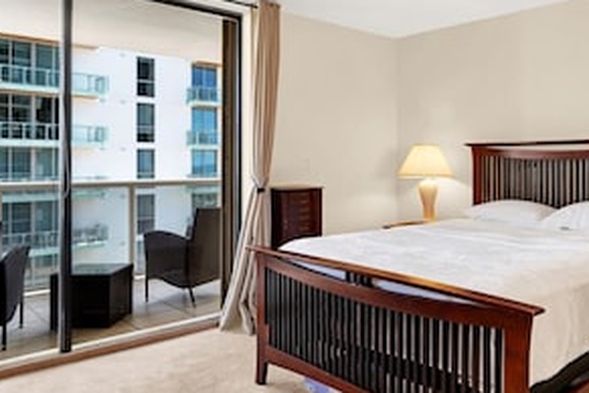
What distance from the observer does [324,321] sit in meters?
2.64

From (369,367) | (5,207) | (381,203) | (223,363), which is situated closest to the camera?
(369,367)

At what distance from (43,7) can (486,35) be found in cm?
340

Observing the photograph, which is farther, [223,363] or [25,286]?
[25,286]

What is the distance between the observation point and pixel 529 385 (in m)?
1.80

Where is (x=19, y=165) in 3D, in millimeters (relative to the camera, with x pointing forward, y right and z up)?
(3933, -1875, 242)

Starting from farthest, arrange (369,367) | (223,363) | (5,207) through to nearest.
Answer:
1. (5,207)
2. (223,363)
3. (369,367)

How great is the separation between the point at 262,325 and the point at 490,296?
4.94 feet

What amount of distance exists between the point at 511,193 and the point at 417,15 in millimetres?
1697

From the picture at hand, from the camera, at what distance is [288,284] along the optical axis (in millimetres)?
2872

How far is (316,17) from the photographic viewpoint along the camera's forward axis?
14.6ft

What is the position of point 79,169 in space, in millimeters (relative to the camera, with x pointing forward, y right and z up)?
(3917, -1469, 214)

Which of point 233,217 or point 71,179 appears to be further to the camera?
point 233,217

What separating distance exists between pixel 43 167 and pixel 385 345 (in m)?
2.80

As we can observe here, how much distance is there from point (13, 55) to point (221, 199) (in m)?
1.78

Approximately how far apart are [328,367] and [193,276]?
2033mm

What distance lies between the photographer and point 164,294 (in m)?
4.71

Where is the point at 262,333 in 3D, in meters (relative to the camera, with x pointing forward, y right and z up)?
(3.05, -0.15, -0.74)

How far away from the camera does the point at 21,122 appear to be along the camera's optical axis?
149 inches

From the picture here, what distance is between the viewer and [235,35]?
14.2 ft

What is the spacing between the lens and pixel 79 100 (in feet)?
12.4

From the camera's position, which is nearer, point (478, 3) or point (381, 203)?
point (478, 3)

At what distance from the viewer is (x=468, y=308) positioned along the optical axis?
192 centimetres
